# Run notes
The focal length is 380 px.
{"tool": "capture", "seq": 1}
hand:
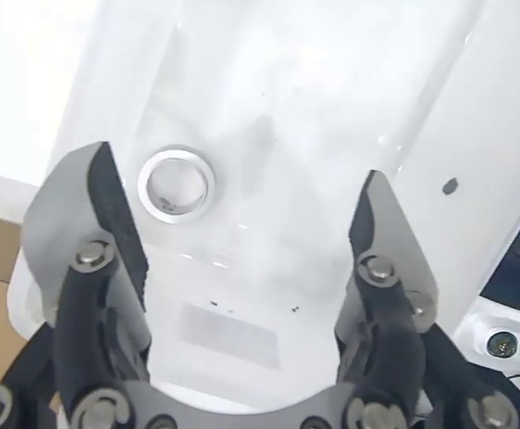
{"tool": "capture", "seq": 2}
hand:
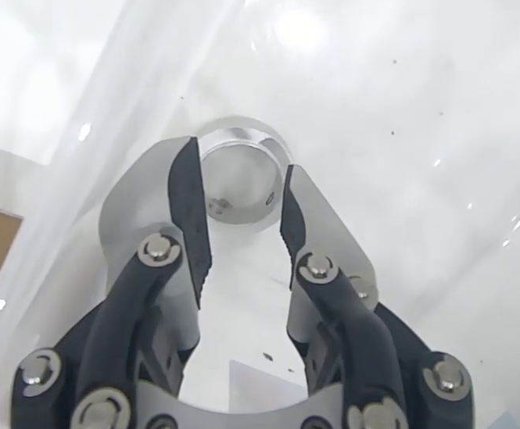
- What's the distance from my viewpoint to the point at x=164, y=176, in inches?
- The depth of the point at x=164, y=176 is 4 inches.
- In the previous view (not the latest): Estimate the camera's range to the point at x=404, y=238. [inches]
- The range from the camera to the point at x=404, y=238 is 4 inches.
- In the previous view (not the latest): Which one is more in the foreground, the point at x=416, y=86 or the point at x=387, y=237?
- Of the point at x=416, y=86 and the point at x=387, y=237, the camera is closer to the point at x=387, y=237.
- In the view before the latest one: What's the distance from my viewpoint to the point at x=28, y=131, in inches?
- The scene depth at the point at x=28, y=131 is 9 inches.
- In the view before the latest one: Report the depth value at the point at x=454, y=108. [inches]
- Measured from the camera, the point at x=454, y=108 is 10 inches away.
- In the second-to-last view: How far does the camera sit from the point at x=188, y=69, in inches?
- The point at x=188, y=69 sits 9 inches from the camera.
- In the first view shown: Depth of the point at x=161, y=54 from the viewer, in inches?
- The depth of the point at x=161, y=54 is 8 inches.
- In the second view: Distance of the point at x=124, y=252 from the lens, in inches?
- The image puts the point at x=124, y=252 at a depth of 4 inches.
